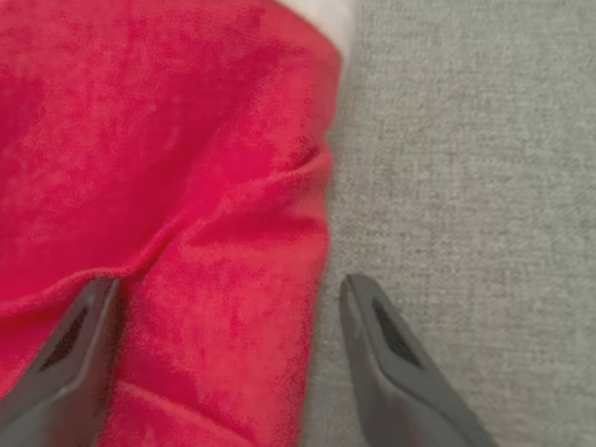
How far does the camera sit from the surface at column 365, row 108 in mm? Answer in a sentence. The distance between the lens and the surface at column 365, row 108 is 126mm.
What's the distance between the surface at column 372, row 108 and the surface at column 457, row 316 in mm? Reply in plain English. Straight-line distance, the surface at column 372, row 108 to the surface at column 457, row 316: 53mm.
How far does the camera sit from the surface at column 500, row 226 in mm? Answer in a sentence. In camera coordinates, the surface at column 500, row 226 has a depth of 102mm.
How big is the depth gap between the surface at column 482, row 61 and the surface at column 543, row 197 in mm? Answer in a sentence. The depth gap between the surface at column 543, row 197 and the farther surface at column 482, row 61 is 27mm.
